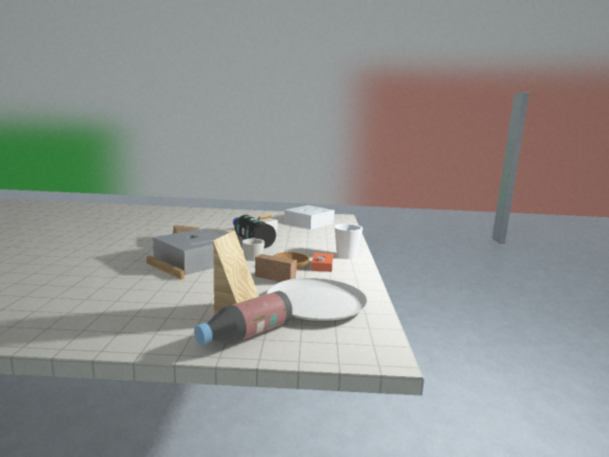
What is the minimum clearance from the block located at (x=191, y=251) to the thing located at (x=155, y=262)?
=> Around 0.5 in.
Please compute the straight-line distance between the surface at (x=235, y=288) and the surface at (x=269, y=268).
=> Around 8.1 in.
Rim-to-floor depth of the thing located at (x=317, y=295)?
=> Around 0.5 in.
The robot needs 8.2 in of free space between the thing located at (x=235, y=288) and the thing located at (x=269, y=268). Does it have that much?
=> No.
